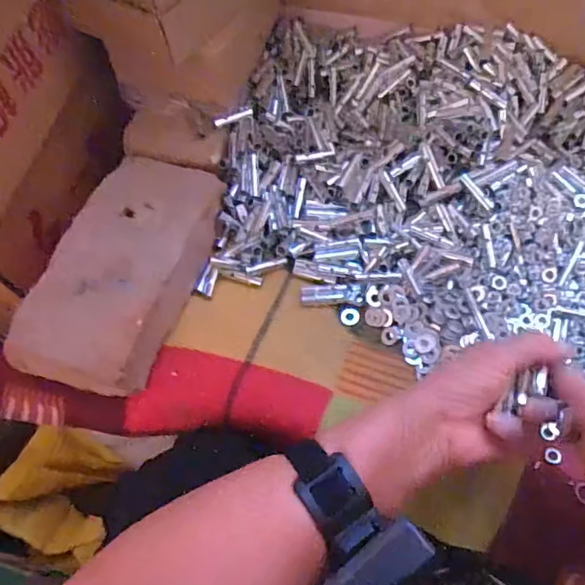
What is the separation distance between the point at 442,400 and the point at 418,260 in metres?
0.190

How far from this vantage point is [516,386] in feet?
1.143

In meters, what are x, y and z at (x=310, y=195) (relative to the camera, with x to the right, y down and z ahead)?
(0.020, -0.097, 0.542)

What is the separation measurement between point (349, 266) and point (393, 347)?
9.3cm

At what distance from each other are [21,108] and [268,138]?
0.220 meters

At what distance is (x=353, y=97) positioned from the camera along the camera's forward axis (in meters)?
0.605

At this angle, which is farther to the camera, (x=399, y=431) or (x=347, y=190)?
(x=347, y=190)

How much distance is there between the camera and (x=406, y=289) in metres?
0.486

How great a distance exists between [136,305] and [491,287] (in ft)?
1.014

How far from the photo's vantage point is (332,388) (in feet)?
1.504

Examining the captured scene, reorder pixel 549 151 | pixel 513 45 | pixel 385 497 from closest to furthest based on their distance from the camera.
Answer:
pixel 385 497, pixel 549 151, pixel 513 45

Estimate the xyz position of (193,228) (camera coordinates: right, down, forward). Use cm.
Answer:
(-9.0, -5.8, 50.9)

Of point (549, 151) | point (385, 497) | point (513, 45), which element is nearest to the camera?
point (385, 497)

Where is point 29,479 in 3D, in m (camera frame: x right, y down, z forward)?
(-0.302, 0.217, 0.639)

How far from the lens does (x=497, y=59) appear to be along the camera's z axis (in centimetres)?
55.3

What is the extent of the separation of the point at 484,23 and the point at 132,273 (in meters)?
0.451

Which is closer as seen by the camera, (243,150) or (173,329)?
(173,329)

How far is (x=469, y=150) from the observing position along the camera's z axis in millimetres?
515

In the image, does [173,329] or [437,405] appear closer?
[437,405]

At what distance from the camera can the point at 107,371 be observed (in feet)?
1.431

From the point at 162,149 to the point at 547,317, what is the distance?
0.407 meters

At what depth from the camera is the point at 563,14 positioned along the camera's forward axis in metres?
0.532

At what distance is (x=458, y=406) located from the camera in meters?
0.337
